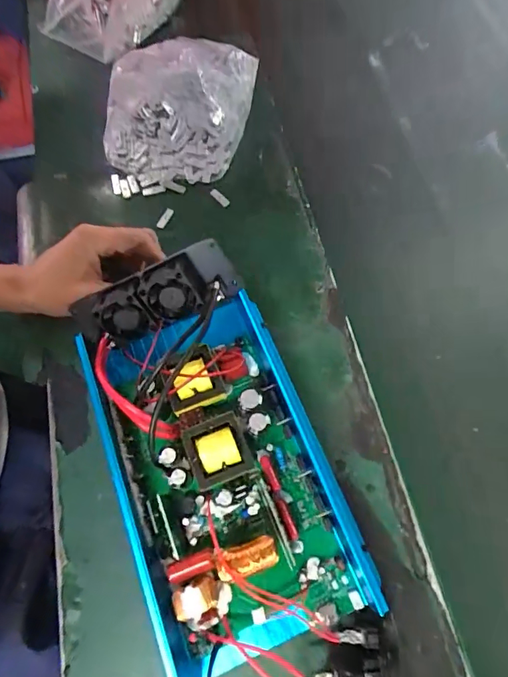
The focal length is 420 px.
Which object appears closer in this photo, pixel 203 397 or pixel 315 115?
pixel 203 397

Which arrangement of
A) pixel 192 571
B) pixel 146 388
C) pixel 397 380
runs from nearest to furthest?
pixel 192 571
pixel 146 388
pixel 397 380

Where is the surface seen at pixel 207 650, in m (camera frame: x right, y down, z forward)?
(-0.032, 0.216, 0.287)

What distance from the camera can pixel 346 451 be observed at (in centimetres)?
35.9

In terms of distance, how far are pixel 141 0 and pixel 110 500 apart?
554 millimetres

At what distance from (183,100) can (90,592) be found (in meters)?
0.47

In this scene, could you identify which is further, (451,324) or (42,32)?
(451,324)

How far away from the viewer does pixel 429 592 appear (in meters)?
0.32

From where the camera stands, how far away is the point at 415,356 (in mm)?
968

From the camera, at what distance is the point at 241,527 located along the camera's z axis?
1.048ft

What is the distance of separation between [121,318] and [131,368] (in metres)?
0.06

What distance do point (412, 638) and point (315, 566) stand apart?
89mm

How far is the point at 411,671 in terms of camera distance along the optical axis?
295mm

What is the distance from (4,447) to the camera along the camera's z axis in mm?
470

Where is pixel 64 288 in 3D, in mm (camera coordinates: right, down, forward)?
(-157, -41, 345)

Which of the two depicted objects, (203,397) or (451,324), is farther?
(451,324)

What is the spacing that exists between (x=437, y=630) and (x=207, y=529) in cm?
18.7

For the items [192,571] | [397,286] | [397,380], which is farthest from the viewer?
[397,380]

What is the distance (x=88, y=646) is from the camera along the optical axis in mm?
306

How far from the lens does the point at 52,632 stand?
0.38 m

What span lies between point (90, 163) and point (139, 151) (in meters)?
0.06

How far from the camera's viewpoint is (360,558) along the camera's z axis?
30.6cm

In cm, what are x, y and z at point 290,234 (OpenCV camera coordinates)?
(3.8, -10.8, 43.1)
